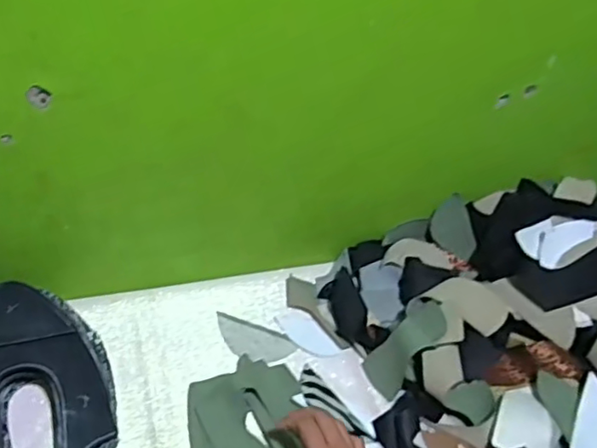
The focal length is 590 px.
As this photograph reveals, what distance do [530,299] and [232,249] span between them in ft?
1.15

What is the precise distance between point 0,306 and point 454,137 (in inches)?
21.48

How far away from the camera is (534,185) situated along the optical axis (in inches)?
32.36

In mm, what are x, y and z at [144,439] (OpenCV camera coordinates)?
(-176, 247, 644)

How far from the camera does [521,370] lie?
75.6 centimetres

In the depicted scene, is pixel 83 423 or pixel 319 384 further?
pixel 319 384

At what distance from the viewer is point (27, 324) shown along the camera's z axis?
60.5 centimetres

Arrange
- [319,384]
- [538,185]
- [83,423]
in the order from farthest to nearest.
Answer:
[538,185] > [319,384] > [83,423]

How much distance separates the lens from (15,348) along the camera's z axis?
59.6cm

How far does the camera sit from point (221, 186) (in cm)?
66.6

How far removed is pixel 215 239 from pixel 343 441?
0.911ft

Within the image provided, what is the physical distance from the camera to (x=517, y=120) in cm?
73.7

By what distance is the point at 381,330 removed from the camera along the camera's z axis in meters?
0.76

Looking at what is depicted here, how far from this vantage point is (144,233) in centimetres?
68.7

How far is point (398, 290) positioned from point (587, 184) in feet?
0.84

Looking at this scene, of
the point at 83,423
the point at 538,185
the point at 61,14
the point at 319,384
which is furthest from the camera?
the point at 538,185

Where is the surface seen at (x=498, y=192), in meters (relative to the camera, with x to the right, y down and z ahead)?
(0.233, -0.036, 0.814)

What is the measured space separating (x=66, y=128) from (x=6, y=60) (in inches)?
3.46

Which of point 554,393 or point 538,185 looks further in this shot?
point 538,185

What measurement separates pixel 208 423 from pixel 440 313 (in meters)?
0.29

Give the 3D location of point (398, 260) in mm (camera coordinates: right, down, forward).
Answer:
(116, 48, 798)

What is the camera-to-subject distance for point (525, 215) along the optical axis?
0.80 metres

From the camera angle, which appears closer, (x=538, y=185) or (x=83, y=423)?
(x=83, y=423)
